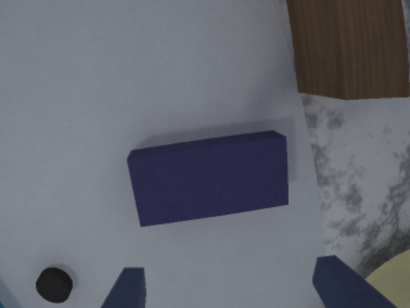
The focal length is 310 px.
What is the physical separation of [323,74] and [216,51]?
0.07 m

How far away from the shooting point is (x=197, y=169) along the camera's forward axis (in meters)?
0.18

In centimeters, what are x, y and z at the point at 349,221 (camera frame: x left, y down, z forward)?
(-11.6, 5.1, 22.6)

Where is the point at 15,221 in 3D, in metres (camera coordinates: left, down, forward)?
(0.138, 0.048, 0.195)

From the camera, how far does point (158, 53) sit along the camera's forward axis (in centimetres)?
18.1

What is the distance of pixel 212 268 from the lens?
0.22m

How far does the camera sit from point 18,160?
185 mm

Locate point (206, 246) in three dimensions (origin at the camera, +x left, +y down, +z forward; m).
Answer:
(-0.002, 0.066, 0.216)

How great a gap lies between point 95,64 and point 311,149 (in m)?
0.15

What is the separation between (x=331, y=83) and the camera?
150 millimetres

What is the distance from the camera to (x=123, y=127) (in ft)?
0.62

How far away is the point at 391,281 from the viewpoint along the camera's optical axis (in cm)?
24.5

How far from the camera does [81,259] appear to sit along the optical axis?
0.681ft

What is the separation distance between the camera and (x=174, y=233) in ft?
0.69
